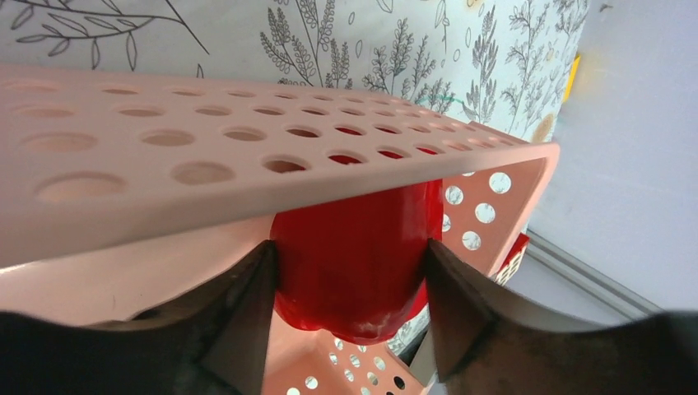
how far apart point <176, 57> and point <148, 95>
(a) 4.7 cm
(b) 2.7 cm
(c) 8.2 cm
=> (b)
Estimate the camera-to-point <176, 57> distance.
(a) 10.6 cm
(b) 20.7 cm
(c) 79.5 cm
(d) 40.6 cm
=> (a)
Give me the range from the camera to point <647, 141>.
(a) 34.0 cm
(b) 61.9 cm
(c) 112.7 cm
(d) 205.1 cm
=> (a)
